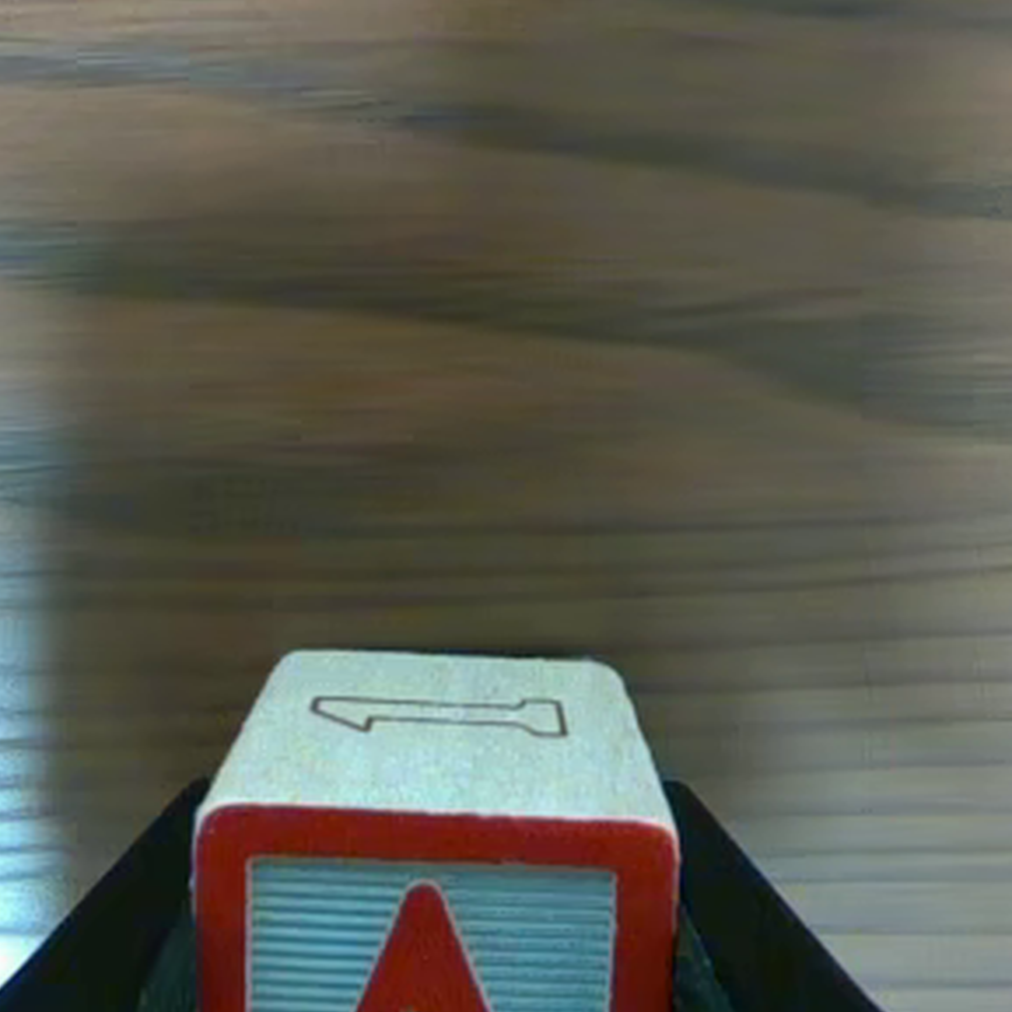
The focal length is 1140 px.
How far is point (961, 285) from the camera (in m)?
0.10
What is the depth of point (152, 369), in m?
0.10
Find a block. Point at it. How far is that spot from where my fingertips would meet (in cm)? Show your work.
Where the fingertips would meet: pixel (411, 842), depth ≈ 9.5 cm
Block: pixel (432, 821), depth ≈ 7.0 cm
Ahead = object depth - fingertip depth = 7.0 - 9.5 = -2.5 cm
Right of the fingertips ≈ 0.2 cm
Down from the fingertips ≈ -1.0 cm
Distance = √(ahead² + right² + down²) = √((-2.5)² + 0.2² + (-1.0)²) = 2.7 cm
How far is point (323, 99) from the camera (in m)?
0.09
